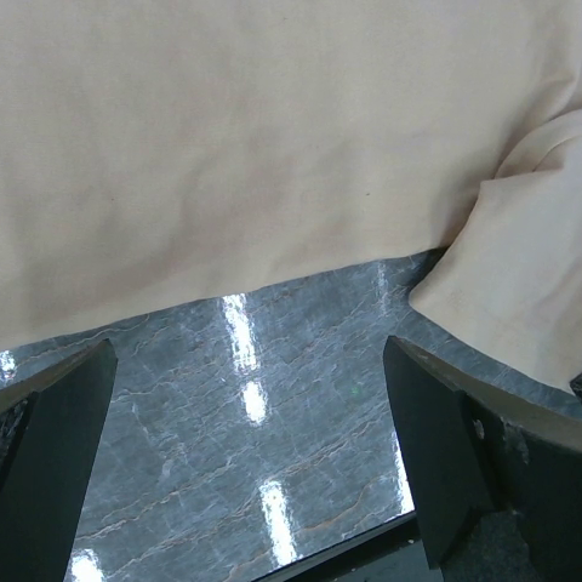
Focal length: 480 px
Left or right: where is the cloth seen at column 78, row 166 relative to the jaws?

left

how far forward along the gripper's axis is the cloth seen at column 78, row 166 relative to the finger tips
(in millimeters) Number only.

80

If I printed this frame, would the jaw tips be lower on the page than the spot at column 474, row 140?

yes

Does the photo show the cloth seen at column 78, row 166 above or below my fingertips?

above

